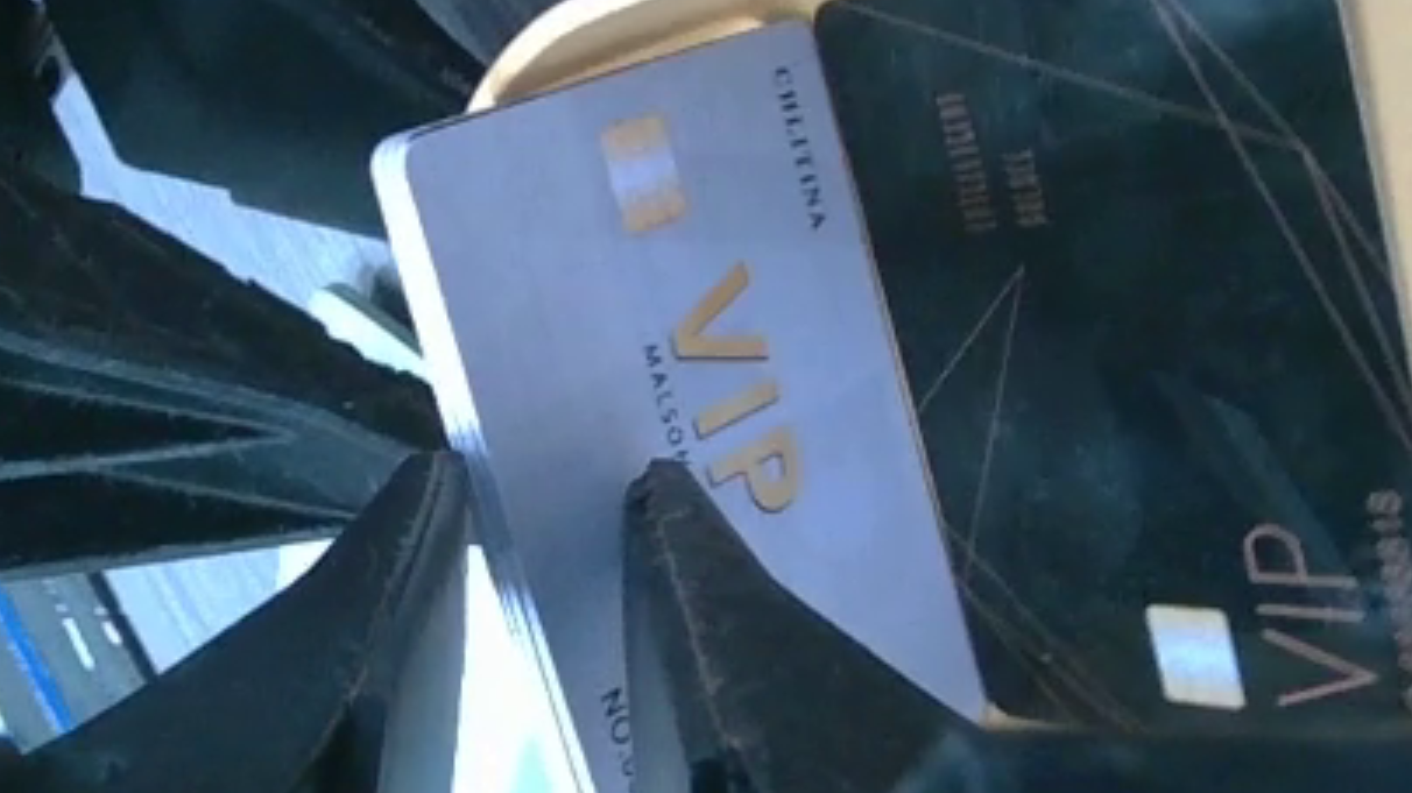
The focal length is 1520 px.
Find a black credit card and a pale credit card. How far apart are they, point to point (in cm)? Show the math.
Black credit card: at (1095, 85), depth: about 14.3 cm
Pale credit card: at (623, 218), depth: about 15.0 cm
Gap across the image: about 4.6 cm
Depth gap = 15.0 - 14.3 = 0.7 cm
Distance = sqrt(gap across the image^2 + depth gap^2) = sqrt(4.6^2 + 0.7^2) = 4.7 cm
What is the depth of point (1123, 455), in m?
0.153
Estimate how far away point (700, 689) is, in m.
0.087
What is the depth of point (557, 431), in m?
0.145
